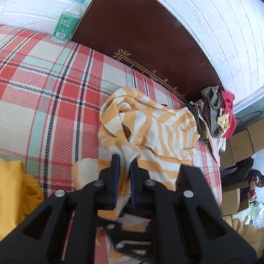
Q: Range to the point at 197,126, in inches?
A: It's about 19.0 in away.
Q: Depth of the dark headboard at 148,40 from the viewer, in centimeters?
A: Roughly 31.4 cm.
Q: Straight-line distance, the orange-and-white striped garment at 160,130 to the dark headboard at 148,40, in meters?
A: roughly 0.281 m
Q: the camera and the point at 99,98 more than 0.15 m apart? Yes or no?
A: Yes
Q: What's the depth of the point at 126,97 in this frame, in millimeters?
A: Around 261 mm.
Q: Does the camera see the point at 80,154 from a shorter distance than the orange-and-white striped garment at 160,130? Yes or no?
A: Yes
